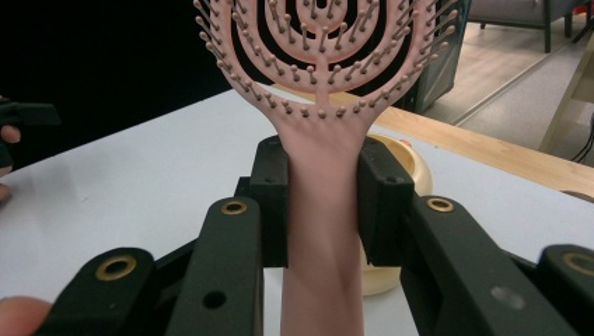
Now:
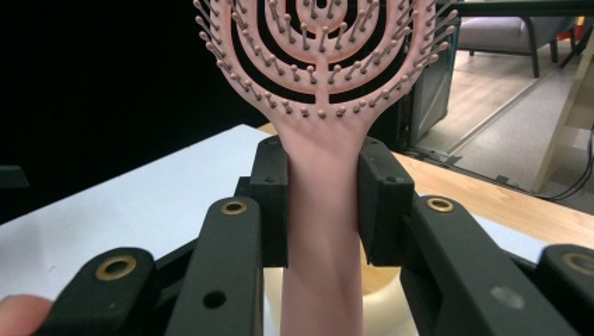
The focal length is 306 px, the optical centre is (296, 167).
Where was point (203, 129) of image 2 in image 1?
[214, 87]
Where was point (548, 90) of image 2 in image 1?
[558, 65]
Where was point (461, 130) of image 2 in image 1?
[466, 104]
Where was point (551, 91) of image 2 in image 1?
[560, 67]
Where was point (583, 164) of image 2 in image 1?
[584, 139]
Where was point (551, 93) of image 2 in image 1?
[560, 68]
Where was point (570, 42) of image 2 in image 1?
[586, 17]
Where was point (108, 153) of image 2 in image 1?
[124, 106]
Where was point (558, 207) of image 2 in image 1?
[554, 159]
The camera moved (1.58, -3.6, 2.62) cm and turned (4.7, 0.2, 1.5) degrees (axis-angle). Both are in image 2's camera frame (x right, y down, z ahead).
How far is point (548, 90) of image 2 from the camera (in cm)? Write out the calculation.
Match in image 1: (558, 65)
Lens distortion: small
Corrected for the turn = (558, 65) rotated by (-4.7, -0.2, -1.5) degrees = (547, 86)
Parallax in y = 86 - 90 = -4 px, too small to triangulate
Depth: about 239.7 cm
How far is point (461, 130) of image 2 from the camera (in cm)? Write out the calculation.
Match in image 1: (466, 104)
Lens distortion: small
Corrected for the turn = (466, 104) rotated by (-4.7, -0.2, -1.5) degrees = (461, 126)
Parallax in y = 126 - 130 = -4 px, too small to triangulate
Depth: about 198.7 cm
